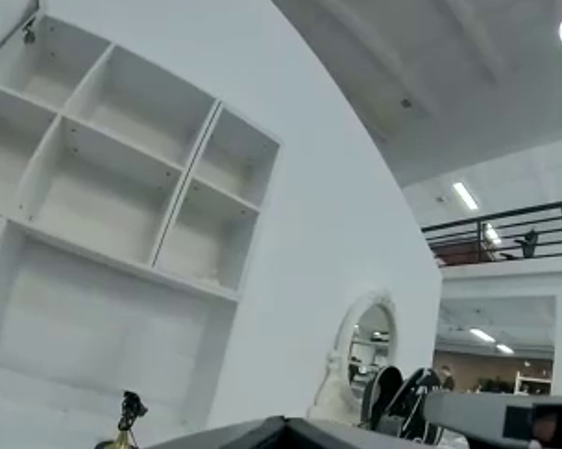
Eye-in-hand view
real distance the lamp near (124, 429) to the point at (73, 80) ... 4.0 ft
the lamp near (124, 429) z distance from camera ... 1.7 ft
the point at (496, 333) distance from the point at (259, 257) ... 22.1 ft
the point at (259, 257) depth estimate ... 4.0 ft
